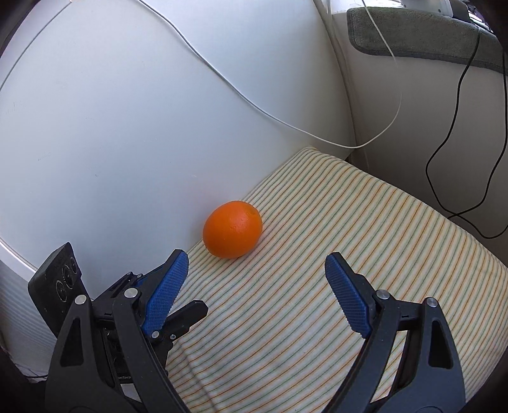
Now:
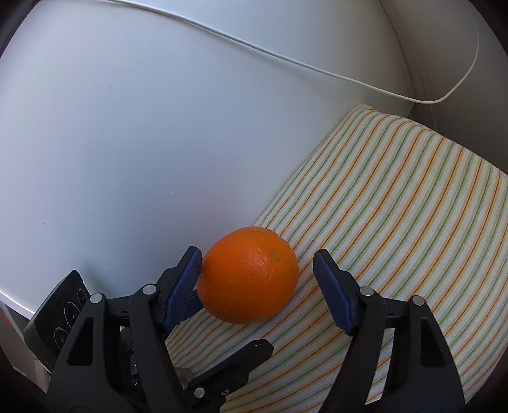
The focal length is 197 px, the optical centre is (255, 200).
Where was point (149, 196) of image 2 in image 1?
[188, 173]
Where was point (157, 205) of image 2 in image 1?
[191, 179]
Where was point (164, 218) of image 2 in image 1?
[191, 187]
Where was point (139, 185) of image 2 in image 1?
[186, 167]
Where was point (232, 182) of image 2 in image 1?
[226, 176]
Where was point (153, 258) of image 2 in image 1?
[176, 209]
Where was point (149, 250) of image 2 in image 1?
[176, 203]
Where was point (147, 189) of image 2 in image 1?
[189, 170]
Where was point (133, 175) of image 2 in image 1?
[185, 161]
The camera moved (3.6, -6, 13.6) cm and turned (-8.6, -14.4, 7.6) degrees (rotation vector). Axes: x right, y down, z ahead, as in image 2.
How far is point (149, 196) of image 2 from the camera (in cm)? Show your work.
Match in image 1: (188, 173)
Lens distortion: too large to triangulate
Estimated depth ≈ 10.8 cm
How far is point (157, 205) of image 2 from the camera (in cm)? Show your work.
Match in image 1: (191, 179)
Lens distortion: too large to triangulate
Estimated depth ≈ 11.3 cm
